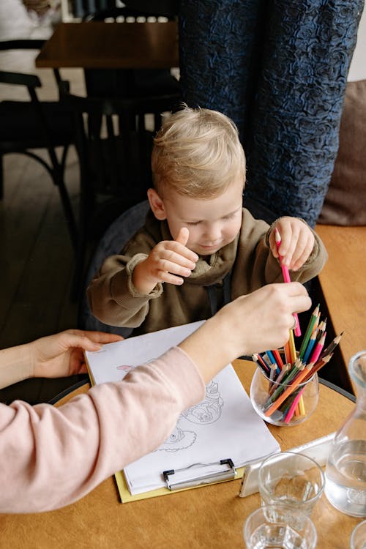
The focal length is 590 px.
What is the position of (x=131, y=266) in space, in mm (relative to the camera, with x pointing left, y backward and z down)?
(100, -1131, -15)

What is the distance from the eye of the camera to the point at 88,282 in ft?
4.39

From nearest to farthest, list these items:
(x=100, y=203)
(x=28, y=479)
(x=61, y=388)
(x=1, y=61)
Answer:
(x=28, y=479) → (x=61, y=388) → (x=100, y=203) → (x=1, y=61)

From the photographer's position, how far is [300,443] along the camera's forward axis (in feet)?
3.20

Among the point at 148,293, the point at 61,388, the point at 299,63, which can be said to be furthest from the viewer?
the point at 61,388

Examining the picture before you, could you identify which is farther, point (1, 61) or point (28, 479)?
point (1, 61)

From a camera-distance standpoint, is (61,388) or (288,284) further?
(61,388)

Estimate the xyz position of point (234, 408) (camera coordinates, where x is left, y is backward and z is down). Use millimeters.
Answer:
(-92, -1040, 237)

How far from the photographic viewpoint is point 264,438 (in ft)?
3.20

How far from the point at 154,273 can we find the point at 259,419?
0.31 m

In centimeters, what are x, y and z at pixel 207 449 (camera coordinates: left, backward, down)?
(-4, -96, 29)

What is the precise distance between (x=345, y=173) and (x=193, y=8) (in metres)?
0.68

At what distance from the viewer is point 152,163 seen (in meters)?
1.23

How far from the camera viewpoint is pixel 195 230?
46.5 inches

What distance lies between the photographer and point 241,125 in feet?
5.47

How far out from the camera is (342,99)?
1528 mm

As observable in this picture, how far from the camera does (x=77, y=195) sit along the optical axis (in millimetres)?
3348

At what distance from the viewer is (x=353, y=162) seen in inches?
70.1

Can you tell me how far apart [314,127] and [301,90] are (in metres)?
0.10

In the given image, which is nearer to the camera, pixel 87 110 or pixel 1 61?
pixel 87 110

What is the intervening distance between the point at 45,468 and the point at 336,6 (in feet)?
3.97

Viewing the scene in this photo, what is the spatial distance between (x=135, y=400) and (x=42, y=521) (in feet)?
1.00

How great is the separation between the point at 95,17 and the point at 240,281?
7.64 feet
